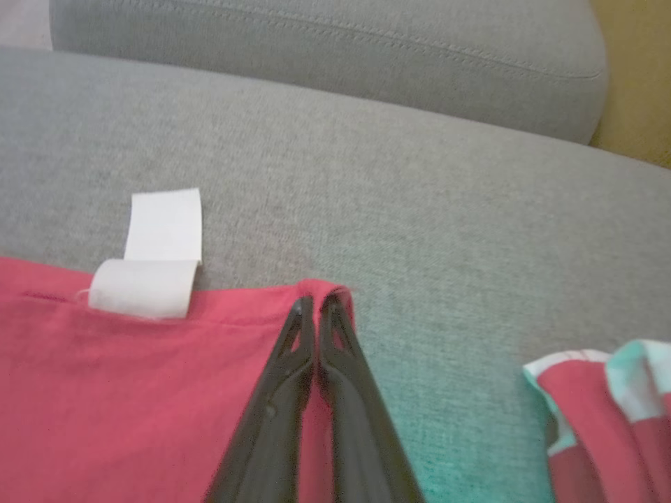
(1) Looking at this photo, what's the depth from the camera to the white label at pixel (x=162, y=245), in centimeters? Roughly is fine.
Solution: 12 cm
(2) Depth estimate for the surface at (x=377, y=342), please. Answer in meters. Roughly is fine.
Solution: 0.11 m
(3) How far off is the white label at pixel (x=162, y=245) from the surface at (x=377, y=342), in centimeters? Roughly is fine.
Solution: 8 cm
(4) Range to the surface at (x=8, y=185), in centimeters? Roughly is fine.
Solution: 12 cm
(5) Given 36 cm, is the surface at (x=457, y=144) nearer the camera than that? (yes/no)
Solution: yes
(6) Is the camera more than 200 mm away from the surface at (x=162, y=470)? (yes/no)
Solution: no
